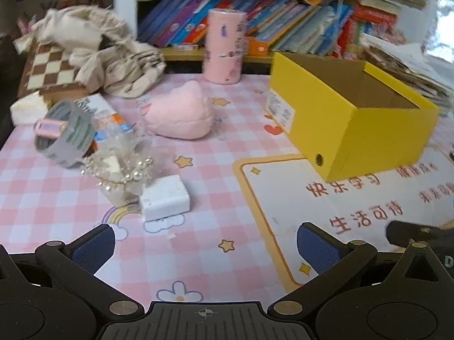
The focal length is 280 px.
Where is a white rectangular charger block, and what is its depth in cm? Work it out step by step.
Pixel: (165, 197)
Endpoints: (139, 203), (188, 191)
Size in the image = √((188 - 139)² + (203 - 191)²) = 50 px
Actual size ≈ 5.4 cm
Depth = focal length · actual size / size in the image = 280 · 5.4 / 50 = 30.2 cm
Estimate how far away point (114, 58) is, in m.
0.513
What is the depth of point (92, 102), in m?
0.431
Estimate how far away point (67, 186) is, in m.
0.329
